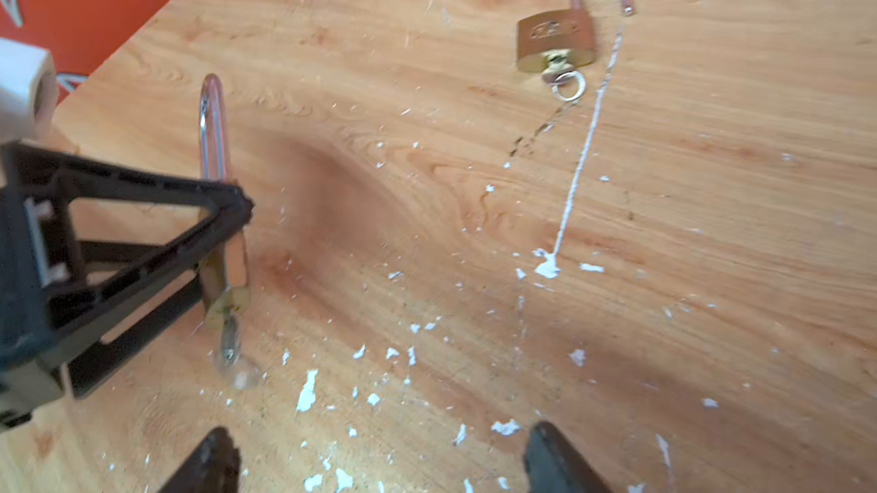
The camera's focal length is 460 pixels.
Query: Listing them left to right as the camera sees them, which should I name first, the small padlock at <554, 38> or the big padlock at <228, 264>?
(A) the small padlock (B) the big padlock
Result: B
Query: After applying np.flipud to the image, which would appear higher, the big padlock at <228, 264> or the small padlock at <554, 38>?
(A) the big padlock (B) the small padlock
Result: A
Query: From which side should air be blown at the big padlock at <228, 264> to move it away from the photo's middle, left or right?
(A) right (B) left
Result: A
